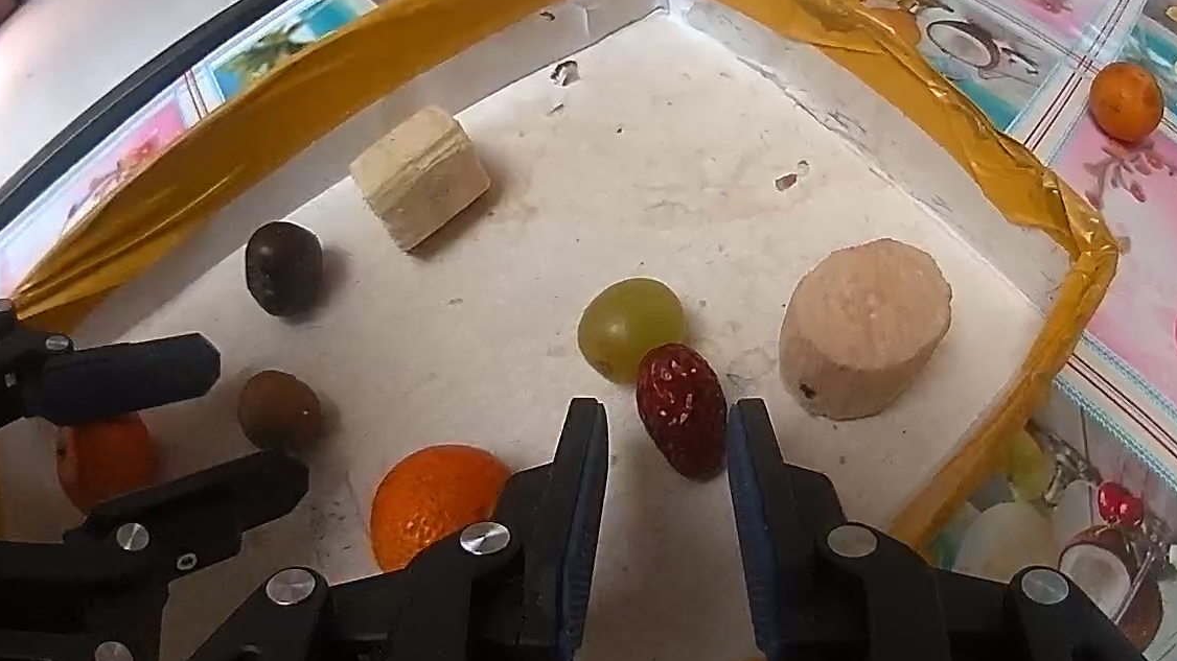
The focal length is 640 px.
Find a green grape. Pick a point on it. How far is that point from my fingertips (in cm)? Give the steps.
Where the fingertips would meet: at (664, 428), depth ≈ 12.9 cm
Green grape: at (631, 314), depth ≈ 14.3 cm
Ahead = object depth - fingertip depth = 14.3 - 12.9 = 1.4 cm
Right of the fingertips ≈ -0.7 cm
Down from the fingertips ≈ -2.2 cm
Total distance = √(ahead² + right² + down²) = √(1.4² + (-0.7)² + (-2.2)²) = 2.7 cm
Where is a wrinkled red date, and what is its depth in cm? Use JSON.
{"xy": [677, 391], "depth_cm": 13.0}
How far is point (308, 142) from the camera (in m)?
0.178
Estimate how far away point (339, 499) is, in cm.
13.7
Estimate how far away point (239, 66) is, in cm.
24.0
